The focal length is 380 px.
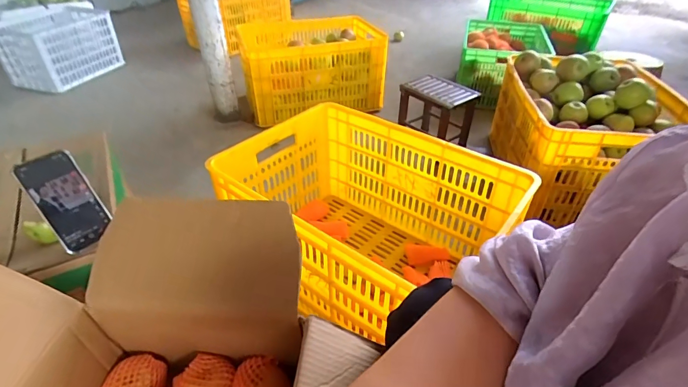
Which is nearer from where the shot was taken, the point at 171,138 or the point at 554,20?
the point at 171,138

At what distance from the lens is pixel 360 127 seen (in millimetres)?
1027

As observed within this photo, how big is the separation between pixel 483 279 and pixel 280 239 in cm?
27.0

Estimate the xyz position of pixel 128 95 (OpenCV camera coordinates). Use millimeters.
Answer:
(-1005, -458, 1769)

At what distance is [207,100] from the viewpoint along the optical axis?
66.47 inches

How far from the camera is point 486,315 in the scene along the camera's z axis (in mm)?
301

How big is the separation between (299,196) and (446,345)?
34.05 inches

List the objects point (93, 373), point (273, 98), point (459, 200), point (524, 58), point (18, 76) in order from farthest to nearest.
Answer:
point (18, 76)
point (273, 98)
point (524, 58)
point (459, 200)
point (93, 373)

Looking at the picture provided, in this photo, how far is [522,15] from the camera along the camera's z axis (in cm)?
246.3

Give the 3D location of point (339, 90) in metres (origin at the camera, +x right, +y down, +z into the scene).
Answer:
(-0.020, -0.434, 1.594)

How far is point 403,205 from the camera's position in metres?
1.083

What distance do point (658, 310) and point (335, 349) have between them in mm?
335

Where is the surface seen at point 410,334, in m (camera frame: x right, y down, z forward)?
(0.055, 0.117, 0.315)

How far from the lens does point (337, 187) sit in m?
1.195

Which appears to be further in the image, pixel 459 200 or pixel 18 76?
pixel 18 76

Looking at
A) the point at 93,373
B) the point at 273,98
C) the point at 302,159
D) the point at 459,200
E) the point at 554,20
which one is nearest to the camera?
the point at 93,373

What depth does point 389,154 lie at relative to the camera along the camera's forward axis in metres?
1.024

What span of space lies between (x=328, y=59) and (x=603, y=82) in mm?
958

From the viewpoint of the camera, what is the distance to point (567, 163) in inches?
39.92

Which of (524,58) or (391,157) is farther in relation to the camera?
(524,58)

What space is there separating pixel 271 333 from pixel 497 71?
1.692 metres

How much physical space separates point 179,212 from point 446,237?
27.96 inches

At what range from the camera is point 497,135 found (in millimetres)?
1480
